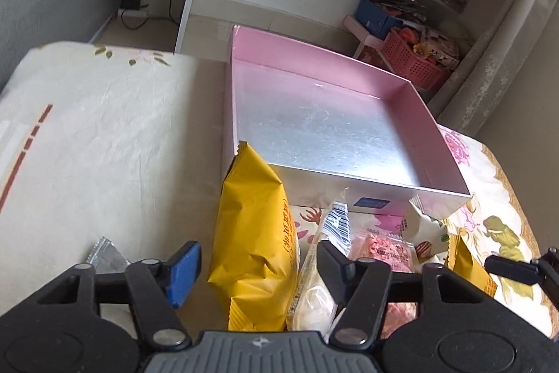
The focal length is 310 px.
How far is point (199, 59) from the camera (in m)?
0.33
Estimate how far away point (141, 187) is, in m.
0.21
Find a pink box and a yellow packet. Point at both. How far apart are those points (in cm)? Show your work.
Pink box: pixel (332, 122), depth: about 33.0 cm
Yellow packet: pixel (253, 270), depth: about 13.2 cm
Difference across the image: about 13.0 cm
Depth difference = 33.0 - 13.2 = 19.8 cm
Distance = sqrt(difference across the image^2 + depth difference^2) = sqrt(13.0^2 + 19.8^2) = 23.7 cm
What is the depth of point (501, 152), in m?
0.82
